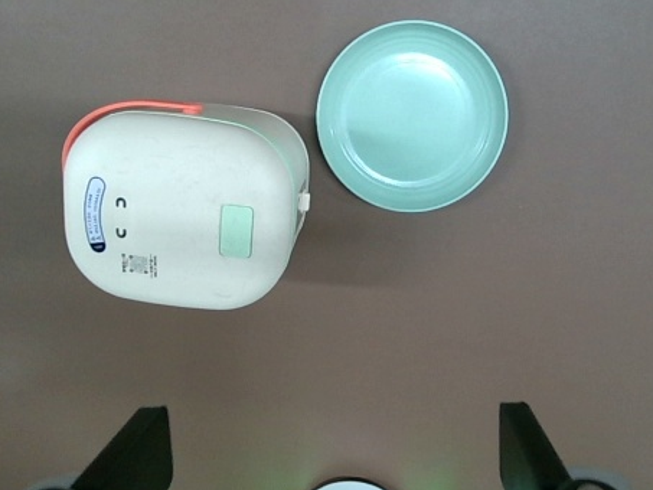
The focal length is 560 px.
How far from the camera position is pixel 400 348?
0.68 m

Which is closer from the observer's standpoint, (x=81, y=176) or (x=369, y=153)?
(x=81, y=176)

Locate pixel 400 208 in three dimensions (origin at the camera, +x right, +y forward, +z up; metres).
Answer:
(0.080, 0.600, 0.040)

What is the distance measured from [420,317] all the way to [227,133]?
0.34 metres

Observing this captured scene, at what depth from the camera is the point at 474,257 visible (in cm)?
63.2

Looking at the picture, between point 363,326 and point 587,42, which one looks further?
point 363,326

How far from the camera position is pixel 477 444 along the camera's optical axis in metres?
0.71

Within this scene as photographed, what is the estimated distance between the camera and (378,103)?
1.910 feet

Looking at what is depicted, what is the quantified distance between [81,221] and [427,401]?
45.5cm

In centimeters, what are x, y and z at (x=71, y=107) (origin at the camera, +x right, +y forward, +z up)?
(-28.0, 62.7, 15.3)

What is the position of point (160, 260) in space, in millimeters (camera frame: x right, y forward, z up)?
(-134, 468, -12)

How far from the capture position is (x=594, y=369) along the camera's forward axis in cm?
66.2

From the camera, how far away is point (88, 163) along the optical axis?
0.45 metres

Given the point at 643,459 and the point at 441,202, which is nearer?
the point at 441,202

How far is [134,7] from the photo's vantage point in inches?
22.97

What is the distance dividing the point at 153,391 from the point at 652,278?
2.049 ft

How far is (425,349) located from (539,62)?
14.01 inches

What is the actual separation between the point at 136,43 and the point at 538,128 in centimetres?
44.1

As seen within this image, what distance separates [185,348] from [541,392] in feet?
1.46

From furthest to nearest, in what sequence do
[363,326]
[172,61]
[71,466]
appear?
[71,466] → [363,326] → [172,61]

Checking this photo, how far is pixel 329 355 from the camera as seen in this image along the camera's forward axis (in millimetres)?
693

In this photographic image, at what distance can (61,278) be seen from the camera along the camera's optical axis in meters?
0.70

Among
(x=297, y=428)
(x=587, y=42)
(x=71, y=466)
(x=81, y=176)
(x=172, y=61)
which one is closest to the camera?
(x=81, y=176)
